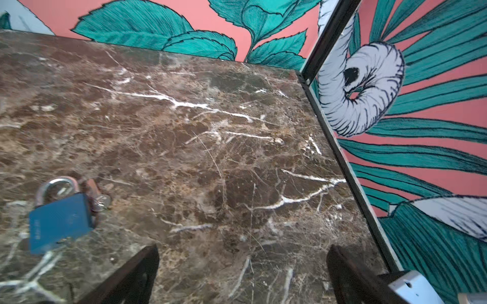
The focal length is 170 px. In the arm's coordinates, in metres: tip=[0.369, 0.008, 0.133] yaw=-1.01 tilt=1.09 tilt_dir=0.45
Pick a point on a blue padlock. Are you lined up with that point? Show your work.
Blue padlock: at (59, 220)
Going straight down, the gripper lands at: (219, 270)
Gap right in the image ≈ -0.160 m
Gap up in the image ≈ 0.038 m
Image right, in the arm's axes = (cos(yaw), sin(yaw)) = (cos(-1.01), sin(-1.01)) = (0.532, -0.847)
Image up, in the arm's axes = (-sin(yaw), cos(yaw)) = (0.847, 0.532)
Move = gap right × image right + gap up × image up = -0.160 × (0.532, -0.847) + 0.038 × (0.847, 0.532) = (-0.053, 0.156) m
New position = tip + move = (0.369, 0.008) + (-0.053, 0.156) = (0.316, 0.164) m
Length of the move = √((-0.053)² + 0.156²) = 0.165 m
Lined up (within 0.02 m)? 0.165 ≥ 0.02, so no
